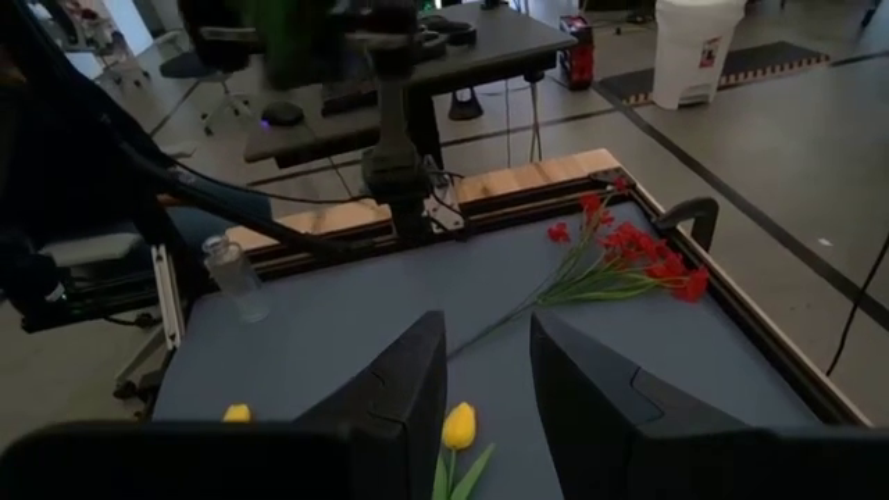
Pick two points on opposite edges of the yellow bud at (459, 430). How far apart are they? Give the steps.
True size ≈ 4.5 cm
Endpoints: (459, 404), (459, 449)
Size in the image = 449 − 404 = 45 px
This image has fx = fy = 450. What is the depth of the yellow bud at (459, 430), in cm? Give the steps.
Depth = focal length × true size ÷ size in the image = 450 × 4.5 ÷ 45 = 45.0 cm
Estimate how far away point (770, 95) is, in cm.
280.5
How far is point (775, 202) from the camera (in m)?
2.03
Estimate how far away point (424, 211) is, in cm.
73.5
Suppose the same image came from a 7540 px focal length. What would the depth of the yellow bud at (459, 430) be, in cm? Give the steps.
Depth = focal length × true size ÷ size in the image = 7540 × 4.5 ÷ 45 = 754.0 cm
